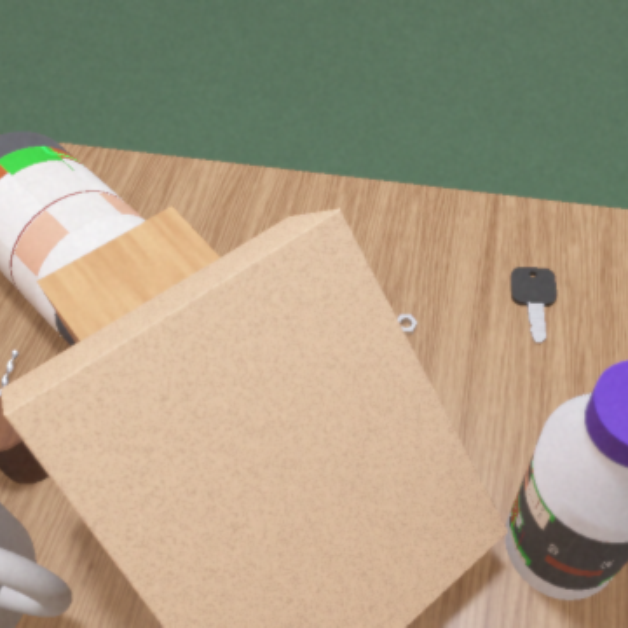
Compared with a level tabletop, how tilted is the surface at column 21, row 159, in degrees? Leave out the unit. 9
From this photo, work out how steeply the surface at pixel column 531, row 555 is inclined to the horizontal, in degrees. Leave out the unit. 90
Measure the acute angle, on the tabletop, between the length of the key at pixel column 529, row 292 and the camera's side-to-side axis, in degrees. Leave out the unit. 84
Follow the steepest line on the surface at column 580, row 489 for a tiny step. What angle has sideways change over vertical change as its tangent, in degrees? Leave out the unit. 25
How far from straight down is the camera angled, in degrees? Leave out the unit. 35
